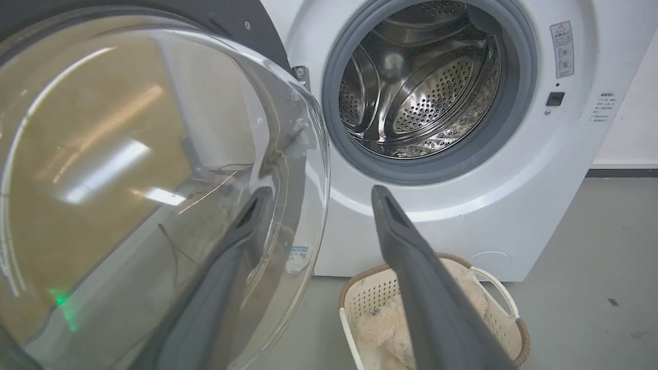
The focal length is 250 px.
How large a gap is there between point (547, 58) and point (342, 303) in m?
0.52

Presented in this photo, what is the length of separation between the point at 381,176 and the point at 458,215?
0.18 m

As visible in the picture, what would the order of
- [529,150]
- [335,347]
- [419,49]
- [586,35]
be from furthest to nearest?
1. [419,49]
2. [335,347]
3. [529,150]
4. [586,35]

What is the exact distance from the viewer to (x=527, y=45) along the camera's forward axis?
0.34 metres

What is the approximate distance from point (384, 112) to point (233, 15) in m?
0.63

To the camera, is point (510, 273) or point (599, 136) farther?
point (510, 273)

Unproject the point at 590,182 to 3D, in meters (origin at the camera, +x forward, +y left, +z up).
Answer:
(0.933, -1.041, -0.015)

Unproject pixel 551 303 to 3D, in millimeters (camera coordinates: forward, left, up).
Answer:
(575, -543, -303)

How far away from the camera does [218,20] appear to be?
8.74 inches

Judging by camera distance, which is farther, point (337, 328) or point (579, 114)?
point (337, 328)

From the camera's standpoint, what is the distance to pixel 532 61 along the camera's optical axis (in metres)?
0.36

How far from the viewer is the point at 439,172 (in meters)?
0.48

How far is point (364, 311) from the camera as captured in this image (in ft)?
1.66

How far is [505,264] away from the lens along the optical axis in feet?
1.87

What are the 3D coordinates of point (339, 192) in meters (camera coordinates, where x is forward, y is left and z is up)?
(0.527, -0.026, -0.030)

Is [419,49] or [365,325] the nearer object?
[365,325]

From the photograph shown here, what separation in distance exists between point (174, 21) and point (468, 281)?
2.037 ft

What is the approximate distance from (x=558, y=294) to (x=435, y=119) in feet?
1.80

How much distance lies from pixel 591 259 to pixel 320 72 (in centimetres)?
89.1

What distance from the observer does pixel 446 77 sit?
0.69m

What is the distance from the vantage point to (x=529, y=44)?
345 mm

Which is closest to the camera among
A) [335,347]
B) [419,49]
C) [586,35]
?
[586,35]

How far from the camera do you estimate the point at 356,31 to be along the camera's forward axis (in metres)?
0.36
